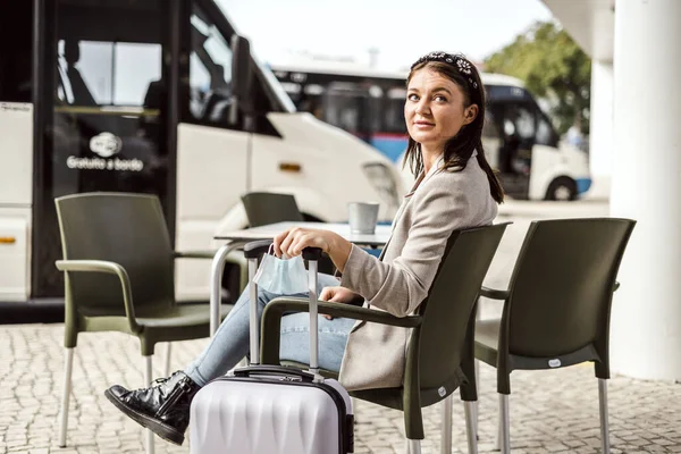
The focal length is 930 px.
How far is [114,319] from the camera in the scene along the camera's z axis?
384 cm

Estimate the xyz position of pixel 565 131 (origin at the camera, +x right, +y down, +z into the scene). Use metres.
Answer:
(9.54, -4.06, 39.56)

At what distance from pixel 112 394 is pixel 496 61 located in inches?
1593

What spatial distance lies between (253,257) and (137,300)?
189cm

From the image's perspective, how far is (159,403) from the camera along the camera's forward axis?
2990 mm

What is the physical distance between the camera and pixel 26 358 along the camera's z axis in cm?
579

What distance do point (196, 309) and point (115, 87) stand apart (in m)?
3.05

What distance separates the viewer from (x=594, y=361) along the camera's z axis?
3527mm

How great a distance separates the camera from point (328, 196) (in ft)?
24.3

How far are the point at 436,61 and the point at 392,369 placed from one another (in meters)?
0.95

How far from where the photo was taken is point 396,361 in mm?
2699

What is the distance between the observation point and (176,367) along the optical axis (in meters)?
5.55

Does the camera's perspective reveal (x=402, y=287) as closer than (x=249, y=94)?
Yes

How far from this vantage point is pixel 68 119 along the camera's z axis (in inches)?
267

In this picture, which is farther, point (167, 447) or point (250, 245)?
point (167, 447)

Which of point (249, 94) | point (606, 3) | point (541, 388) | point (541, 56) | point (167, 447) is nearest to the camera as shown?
point (167, 447)

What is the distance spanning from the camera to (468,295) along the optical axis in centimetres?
290

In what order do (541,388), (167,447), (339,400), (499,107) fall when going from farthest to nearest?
(499,107) → (541,388) → (167,447) → (339,400)

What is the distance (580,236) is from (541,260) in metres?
0.19

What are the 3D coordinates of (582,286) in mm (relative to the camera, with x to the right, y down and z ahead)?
(873, 215, 3365)

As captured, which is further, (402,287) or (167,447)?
(167,447)

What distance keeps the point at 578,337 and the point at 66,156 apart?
176 inches

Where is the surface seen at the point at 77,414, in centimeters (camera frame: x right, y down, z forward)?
(-126, 90, 448)
